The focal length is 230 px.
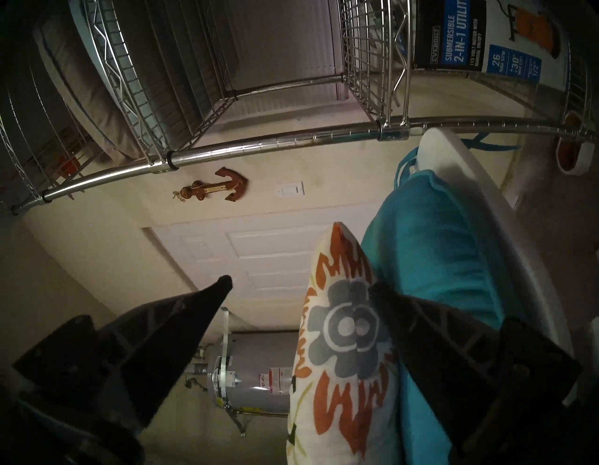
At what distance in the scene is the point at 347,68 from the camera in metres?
0.584

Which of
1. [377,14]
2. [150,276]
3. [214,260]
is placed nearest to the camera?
[377,14]

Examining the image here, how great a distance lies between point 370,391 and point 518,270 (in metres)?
0.137

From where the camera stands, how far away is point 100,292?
5.710 ft

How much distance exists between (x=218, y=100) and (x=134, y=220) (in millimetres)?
892

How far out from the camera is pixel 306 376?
14.4cm

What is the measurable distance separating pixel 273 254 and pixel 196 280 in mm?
652

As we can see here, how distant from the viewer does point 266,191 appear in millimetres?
990

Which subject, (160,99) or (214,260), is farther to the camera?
(214,260)

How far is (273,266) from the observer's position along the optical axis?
141.3cm

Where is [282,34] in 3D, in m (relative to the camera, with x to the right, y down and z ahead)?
(-0.052, -0.644, 0.661)

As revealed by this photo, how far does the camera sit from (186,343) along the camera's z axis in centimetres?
8.1

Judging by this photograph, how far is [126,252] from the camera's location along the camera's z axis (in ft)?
4.353

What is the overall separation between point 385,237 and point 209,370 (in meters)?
1.984

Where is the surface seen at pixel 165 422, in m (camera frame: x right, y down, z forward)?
(-1.298, 1.875, 1.819)

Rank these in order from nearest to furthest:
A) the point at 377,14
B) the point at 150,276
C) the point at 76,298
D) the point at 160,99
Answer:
the point at 377,14, the point at 160,99, the point at 150,276, the point at 76,298

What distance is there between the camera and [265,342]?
1780mm

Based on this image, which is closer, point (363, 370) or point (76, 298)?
point (363, 370)

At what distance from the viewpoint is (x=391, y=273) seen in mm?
198

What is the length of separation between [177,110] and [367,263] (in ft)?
1.495

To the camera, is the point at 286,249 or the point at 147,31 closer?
the point at 147,31

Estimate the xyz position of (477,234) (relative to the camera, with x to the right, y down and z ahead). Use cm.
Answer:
(12.3, 0.3, 14.3)
